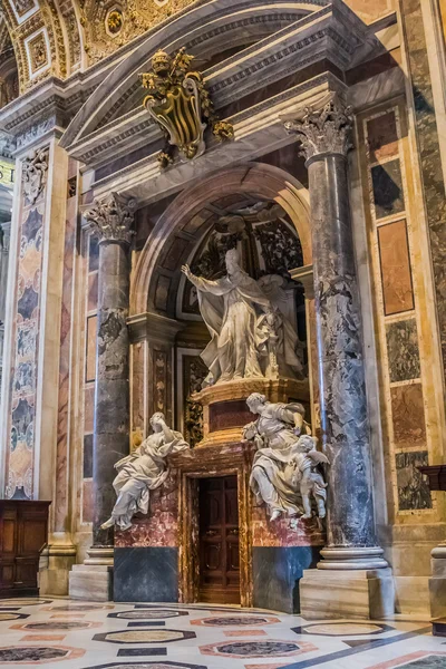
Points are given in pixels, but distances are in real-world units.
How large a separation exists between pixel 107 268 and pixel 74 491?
137 inches

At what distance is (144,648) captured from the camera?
5672 mm

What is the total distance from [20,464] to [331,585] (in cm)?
613

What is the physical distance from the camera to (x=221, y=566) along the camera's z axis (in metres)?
9.46

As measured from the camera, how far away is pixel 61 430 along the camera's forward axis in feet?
38.9

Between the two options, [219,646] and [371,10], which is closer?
[219,646]

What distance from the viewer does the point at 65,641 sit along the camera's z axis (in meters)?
6.09

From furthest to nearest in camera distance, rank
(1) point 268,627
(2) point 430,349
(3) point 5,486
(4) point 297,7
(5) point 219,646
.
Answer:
(3) point 5,486 → (4) point 297,7 → (2) point 430,349 → (1) point 268,627 → (5) point 219,646

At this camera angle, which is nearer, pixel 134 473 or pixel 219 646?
pixel 219 646

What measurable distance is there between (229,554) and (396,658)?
454 cm

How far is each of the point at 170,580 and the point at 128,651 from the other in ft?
12.9

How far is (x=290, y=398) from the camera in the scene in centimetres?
996

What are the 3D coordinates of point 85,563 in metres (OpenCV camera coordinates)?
(-1.91, 3.18, 10.37)

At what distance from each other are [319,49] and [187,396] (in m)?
5.44

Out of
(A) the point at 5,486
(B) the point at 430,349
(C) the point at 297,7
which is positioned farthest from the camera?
(A) the point at 5,486

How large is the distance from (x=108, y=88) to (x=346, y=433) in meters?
6.78

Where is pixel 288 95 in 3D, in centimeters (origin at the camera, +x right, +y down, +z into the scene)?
(83, -304, 949)

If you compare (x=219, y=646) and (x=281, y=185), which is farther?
(x=281, y=185)

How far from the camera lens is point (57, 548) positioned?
36.9 ft

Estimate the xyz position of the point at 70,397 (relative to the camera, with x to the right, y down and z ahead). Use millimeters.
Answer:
(-2425, 1004, 11906)

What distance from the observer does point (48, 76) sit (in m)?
13.2

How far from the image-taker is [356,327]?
862 cm

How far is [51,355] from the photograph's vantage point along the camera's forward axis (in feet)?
40.0
